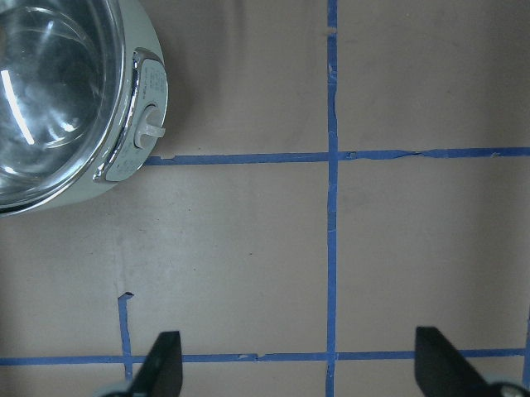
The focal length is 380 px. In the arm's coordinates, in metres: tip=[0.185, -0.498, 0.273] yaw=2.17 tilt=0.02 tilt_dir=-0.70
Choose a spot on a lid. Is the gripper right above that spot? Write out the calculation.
Lid: at (61, 51)
Where the gripper would land: (283, 226)
Error right in the image ≈ -0.210 m
Error up in the image ≈ 0.181 m
Image right, in the arm's axes = (cos(yaw), sin(yaw)) = (cos(2.17), sin(2.17)) = (-0.564, 0.826)
Image up, in the arm's axes = (-sin(yaw), cos(yaw)) = (-0.826, -0.564)
Move = error right * image right + error up * image up = -0.210 * (-0.564, 0.826) + 0.181 * (-0.826, -0.564) = (-0.031, -0.276) m
Goal = tip + move = (0.185, -0.498) + (-0.031, -0.276) = (0.154, -0.774) m
Distance to move = sqrt((-0.031)^2 + (-0.276)^2) = 0.278 m
Lined up (within 0.02 m)? 0.278 >= 0.02, so no
